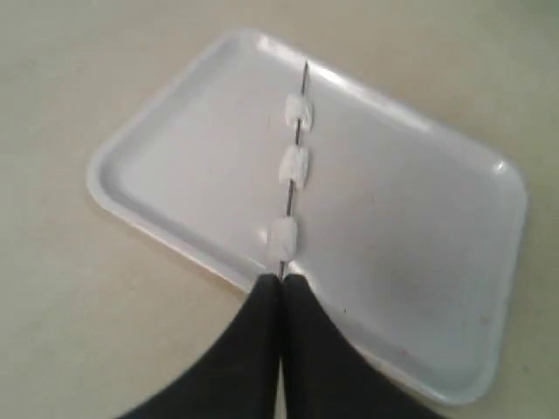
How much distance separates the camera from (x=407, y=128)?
0.336 meters

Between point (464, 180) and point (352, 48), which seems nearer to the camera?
point (464, 180)

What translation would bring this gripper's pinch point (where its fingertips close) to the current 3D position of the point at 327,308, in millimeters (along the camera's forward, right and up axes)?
(126, 27, -36)

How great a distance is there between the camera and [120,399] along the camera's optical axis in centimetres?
20.2

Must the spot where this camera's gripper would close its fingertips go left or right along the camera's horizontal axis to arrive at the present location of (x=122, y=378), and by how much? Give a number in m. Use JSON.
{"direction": "left", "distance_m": 0.076}

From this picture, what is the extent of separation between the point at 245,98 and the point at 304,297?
0.237m

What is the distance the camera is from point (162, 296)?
231mm

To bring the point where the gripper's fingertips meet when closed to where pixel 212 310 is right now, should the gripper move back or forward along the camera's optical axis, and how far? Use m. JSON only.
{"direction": "forward", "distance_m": 0.113}

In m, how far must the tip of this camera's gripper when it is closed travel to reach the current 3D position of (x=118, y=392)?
0.130

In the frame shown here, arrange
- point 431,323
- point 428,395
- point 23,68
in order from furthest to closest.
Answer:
point 23,68, point 431,323, point 428,395

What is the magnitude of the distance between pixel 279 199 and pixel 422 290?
0.342 feet

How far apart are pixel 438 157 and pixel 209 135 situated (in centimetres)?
17.4

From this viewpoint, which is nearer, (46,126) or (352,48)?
(46,126)

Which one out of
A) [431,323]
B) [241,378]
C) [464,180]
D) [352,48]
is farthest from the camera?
[352,48]

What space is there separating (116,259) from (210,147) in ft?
0.308

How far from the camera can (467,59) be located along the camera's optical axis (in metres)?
0.404

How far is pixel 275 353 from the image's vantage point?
8.3 centimetres

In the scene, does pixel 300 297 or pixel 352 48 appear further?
pixel 352 48

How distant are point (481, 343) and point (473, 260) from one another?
0.182 ft

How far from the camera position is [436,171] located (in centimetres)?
32.0

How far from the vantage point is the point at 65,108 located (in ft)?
0.922

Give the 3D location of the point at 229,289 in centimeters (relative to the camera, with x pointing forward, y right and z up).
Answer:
(24.0, -2.7, -5.5)

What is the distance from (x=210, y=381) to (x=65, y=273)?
189mm

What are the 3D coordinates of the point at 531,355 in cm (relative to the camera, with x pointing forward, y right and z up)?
(26.1, 15.2, -10.0)

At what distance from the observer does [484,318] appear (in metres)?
0.263

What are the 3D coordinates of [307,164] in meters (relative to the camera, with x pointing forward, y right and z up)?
(0.296, 0.021, 0.018)

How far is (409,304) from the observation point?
0.259m
